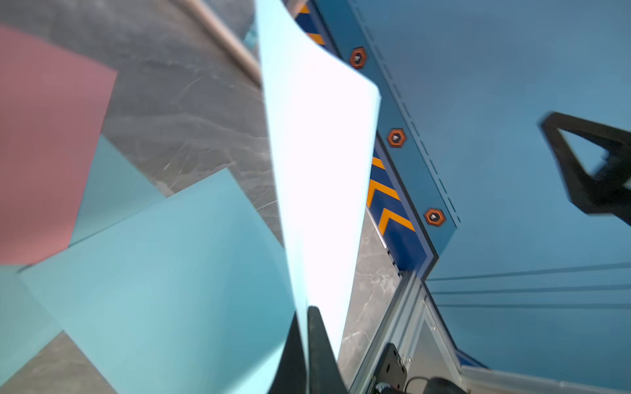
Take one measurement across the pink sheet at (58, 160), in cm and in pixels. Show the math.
Real size ≈ 20.7 cm
Endpoints: (58, 48), (58, 251)
Size in the image = 251 − 48 = 203 px
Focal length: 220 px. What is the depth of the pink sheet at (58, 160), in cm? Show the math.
Depth = focal length × real size / size in the image = 220 × 20.7 / 203 = 22.4 cm
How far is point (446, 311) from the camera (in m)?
0.580
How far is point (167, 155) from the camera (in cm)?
27.8
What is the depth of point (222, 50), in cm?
39.0
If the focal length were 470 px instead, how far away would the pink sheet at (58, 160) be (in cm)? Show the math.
Depth = focal length × real size / size in the image = 470 × 20.7 / 203 = 47.9 cm
